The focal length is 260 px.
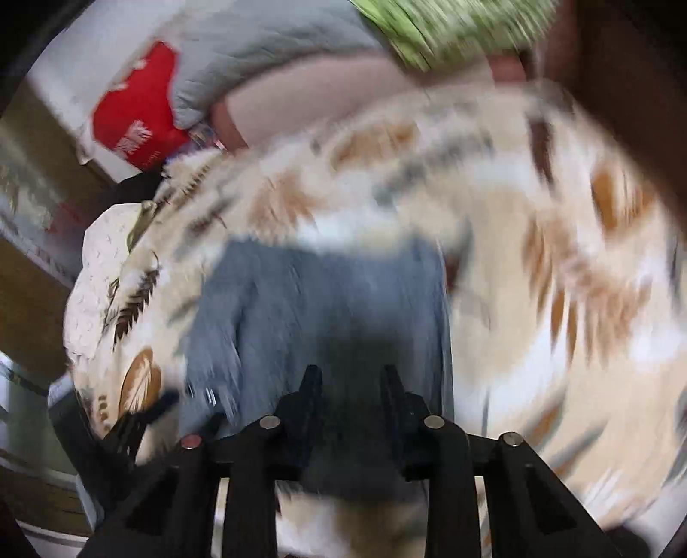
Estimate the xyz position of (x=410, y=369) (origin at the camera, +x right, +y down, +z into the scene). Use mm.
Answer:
(41, 45, 169)

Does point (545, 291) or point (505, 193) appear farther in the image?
point (505, 193)

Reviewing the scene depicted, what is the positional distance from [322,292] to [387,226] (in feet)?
0.36

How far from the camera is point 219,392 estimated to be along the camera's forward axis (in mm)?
194

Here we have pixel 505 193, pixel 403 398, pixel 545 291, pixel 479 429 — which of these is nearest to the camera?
pixel 403 398

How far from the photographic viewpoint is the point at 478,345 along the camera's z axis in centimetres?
18.3

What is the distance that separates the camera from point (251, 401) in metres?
0.18

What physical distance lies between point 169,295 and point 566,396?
0.50 metres

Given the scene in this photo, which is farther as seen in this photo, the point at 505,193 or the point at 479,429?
the point at 505,193

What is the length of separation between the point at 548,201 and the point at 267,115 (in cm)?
61.8

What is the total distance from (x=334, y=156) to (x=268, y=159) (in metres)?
0.16

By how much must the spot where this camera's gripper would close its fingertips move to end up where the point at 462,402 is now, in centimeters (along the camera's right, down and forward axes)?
(8.1, 3.6, 3.9)

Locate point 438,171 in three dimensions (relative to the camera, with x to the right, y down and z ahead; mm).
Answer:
(110, -159, 282)

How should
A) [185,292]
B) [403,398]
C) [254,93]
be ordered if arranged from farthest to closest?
[254,93], [185,292], [403,398]

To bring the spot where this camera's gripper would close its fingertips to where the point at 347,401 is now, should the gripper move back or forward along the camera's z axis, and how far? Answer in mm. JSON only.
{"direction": "forward", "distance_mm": 36}

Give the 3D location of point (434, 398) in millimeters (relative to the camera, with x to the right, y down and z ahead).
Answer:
(60, 67, 167)

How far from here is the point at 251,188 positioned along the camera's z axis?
0.42 metres

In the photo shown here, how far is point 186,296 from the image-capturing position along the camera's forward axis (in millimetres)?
332

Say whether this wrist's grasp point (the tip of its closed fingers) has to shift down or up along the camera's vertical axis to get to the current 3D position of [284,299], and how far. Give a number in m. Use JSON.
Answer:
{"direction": "up", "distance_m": 0.038}

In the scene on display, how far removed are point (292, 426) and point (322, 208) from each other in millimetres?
290

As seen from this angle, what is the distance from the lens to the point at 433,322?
181 millimetres

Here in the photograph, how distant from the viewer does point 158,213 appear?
0.56m

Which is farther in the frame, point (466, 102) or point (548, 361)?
point (466, 102)

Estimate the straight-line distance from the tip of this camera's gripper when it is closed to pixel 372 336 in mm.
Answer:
53

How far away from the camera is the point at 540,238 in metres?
0.19

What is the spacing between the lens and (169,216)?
0.47 m

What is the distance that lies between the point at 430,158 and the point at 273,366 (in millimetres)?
312
